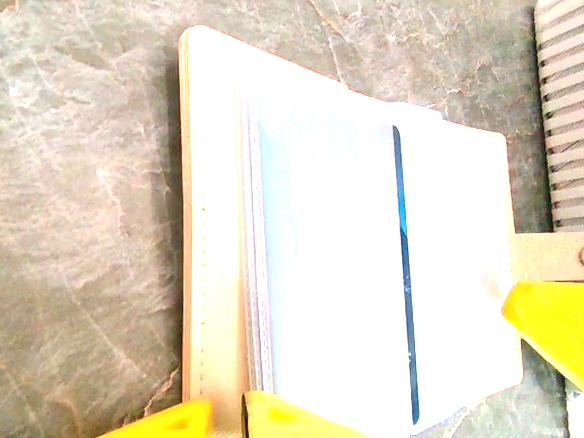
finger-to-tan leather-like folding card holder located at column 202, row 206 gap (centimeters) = 4.5
